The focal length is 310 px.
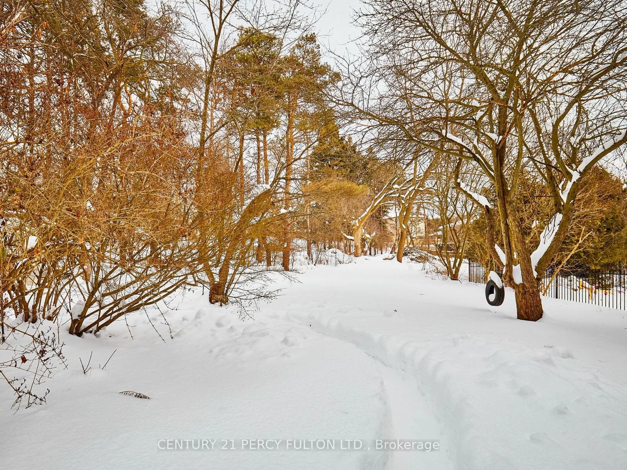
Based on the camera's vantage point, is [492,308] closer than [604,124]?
No

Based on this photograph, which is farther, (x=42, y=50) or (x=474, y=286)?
(x=474, y=286)

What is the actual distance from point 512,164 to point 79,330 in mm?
10536

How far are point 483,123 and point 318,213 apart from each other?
4.81 meters

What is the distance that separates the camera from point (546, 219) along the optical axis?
1082 centimetres

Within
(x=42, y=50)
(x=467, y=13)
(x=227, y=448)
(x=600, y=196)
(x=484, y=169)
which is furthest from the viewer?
(x=600, y=196)

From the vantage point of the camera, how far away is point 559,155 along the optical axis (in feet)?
20.8

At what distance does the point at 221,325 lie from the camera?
6108mm

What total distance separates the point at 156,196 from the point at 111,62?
390cm

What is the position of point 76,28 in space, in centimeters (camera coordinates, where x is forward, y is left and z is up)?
(471, 376, 326)

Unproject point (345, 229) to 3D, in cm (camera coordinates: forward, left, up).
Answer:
(3014, -303, 58)

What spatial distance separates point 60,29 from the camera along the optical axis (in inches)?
191

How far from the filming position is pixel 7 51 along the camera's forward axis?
2409 millimetres

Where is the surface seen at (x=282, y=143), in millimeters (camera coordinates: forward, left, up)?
(9095, 944, 2713)

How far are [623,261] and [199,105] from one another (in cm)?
1670

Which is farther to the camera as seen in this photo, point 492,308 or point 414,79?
point 492,308

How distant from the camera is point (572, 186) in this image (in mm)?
6061

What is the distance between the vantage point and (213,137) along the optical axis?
6698 millimetres

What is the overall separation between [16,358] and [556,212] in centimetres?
934

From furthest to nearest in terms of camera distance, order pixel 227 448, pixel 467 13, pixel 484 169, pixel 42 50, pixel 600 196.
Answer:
pixel 600 196 → pixel 484 169 → pixel 467 13 → pixel 42 50 → pixel 227 448

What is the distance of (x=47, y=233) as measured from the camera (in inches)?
108

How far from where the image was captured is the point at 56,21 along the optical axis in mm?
4863

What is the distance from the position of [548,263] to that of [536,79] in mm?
3538
